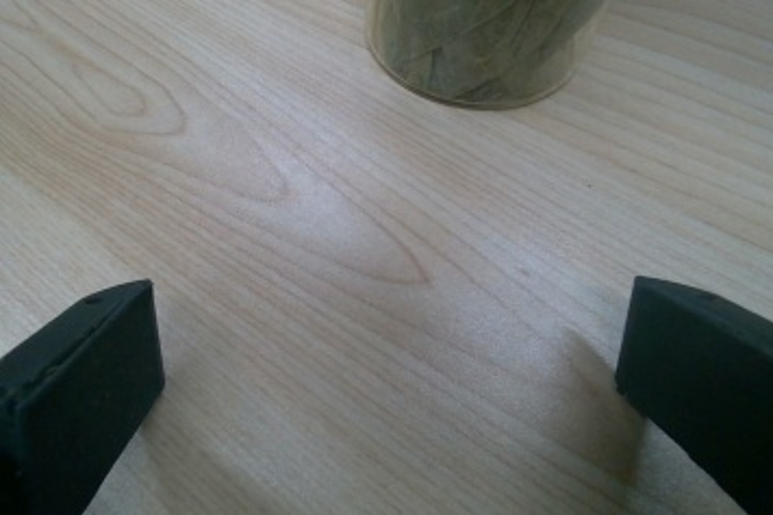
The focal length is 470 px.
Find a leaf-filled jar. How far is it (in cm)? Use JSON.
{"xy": [483, 51], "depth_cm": 11.5}
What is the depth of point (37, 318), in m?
0.102
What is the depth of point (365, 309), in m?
0.103
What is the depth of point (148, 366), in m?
0.078
